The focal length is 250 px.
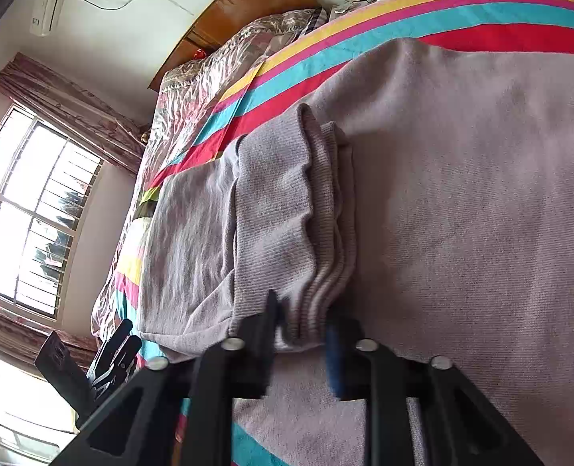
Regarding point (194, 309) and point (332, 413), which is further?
point (194, 309)

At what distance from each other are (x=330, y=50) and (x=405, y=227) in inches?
10.77

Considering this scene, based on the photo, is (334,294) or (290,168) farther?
(290,168)

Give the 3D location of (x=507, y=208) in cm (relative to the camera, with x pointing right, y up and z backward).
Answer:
(9.6, 1.2, -7.5)

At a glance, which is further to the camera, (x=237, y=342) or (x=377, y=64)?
(x=377, y=64)

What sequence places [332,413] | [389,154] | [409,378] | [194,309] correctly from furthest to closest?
1. [194,309]
2. [389,154]
3. [332,413]
4. [409,378]

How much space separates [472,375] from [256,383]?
84mm

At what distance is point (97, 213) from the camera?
1734 mm

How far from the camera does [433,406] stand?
0.162 ft

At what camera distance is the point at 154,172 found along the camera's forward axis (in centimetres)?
135.7

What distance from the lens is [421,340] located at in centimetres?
8.8

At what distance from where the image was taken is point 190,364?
0.075 meters

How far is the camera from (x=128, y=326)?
29.7 centimetres

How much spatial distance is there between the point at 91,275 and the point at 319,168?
2.320m

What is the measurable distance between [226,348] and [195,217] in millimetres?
180

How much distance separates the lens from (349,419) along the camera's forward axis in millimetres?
88

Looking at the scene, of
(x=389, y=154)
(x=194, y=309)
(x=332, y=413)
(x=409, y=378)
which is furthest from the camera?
(x=194, y=309)

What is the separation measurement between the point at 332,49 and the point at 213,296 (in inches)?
12.41

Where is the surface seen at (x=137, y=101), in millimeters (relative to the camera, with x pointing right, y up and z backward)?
(-1477, 1297, -1832)

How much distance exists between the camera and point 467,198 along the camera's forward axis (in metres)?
0.092

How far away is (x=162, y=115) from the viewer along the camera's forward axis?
1452 millimetres

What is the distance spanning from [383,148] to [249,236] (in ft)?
0.327

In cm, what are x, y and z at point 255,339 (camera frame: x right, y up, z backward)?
(-1.2, -3.9, -8.4)
